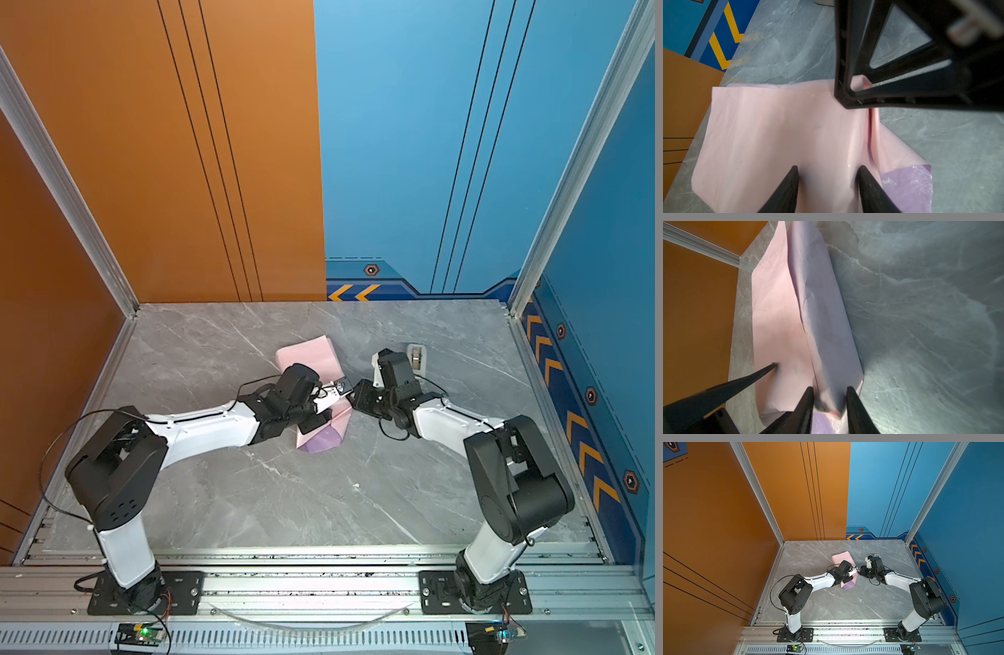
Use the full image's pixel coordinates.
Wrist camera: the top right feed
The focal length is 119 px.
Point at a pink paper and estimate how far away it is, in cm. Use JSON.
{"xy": [774, 129], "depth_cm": 11.5}
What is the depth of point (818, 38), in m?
0.22
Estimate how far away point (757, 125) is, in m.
0.12
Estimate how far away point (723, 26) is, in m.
0.32
